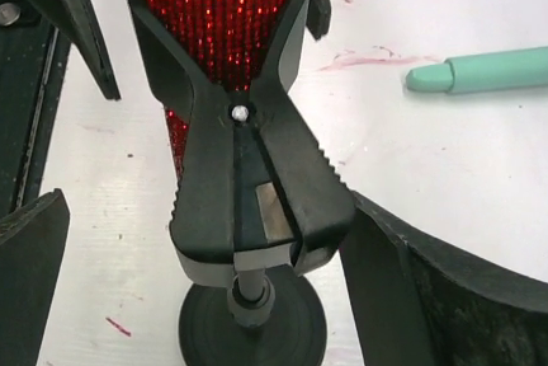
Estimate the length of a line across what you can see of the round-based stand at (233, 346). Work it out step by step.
True size: about 10.7 cm
Endpoints: (183, 358), (325, 326)
Size in pixels = sqrt((325 - 183)^2 + (358 - 326)^2) = 146 px
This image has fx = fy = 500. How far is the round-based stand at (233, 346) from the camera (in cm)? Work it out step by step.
Distance = focal length * true size / size in pixels = 500 * 10.7 / 146 = 36.6 cm
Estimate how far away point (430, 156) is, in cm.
42.9
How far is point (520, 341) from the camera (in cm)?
5.8
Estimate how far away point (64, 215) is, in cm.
14.7
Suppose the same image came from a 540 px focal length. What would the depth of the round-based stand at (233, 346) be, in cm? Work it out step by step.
Distance = focal length * true size / size in pixels = 540 * 10.7 / 146 = 39.6 cm
